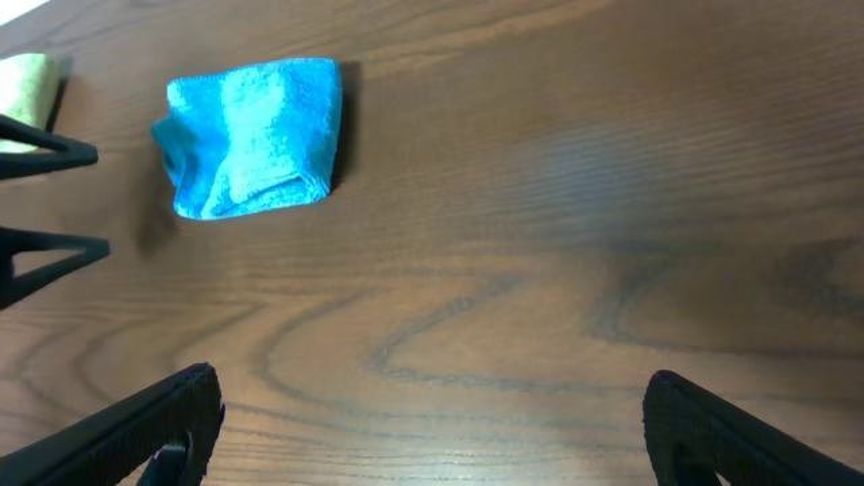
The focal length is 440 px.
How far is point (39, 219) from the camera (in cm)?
49.2
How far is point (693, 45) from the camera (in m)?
0.27
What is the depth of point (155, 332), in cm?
36.7
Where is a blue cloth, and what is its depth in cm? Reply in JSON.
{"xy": [247, 134], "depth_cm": 33.5}
